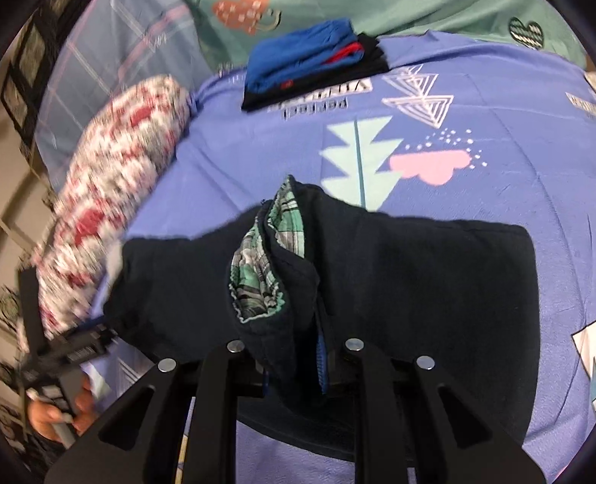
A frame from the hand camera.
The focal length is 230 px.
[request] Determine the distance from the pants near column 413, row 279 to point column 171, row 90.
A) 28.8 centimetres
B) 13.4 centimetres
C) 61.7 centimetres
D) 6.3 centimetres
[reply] C
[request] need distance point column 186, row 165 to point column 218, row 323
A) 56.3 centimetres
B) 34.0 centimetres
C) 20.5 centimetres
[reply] B
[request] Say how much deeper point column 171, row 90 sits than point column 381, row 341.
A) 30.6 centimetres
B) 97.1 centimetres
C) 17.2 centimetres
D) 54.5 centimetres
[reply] A
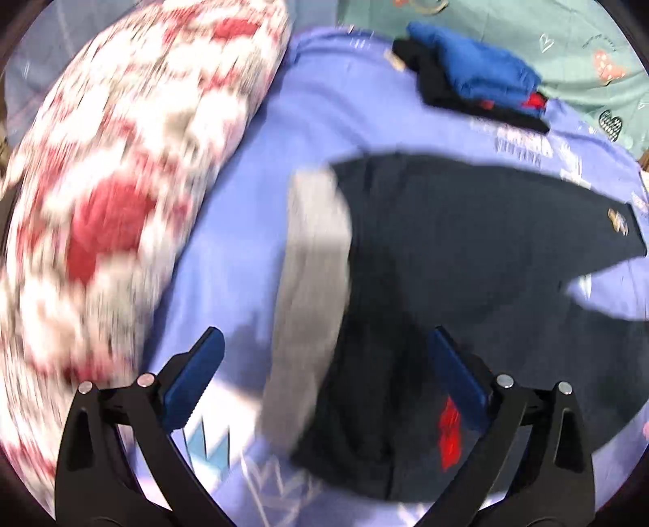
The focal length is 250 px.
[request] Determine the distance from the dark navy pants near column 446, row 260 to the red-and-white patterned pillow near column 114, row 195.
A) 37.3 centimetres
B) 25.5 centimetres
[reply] B
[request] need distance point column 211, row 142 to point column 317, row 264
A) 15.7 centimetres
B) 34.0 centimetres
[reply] A
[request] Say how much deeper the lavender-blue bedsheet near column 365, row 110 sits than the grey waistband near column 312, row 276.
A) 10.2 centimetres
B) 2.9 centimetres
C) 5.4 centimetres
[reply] A
